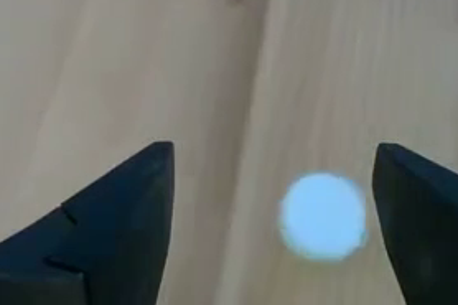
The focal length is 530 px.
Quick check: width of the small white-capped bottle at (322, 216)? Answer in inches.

about 1 in

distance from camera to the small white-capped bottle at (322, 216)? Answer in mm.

about 168 mm

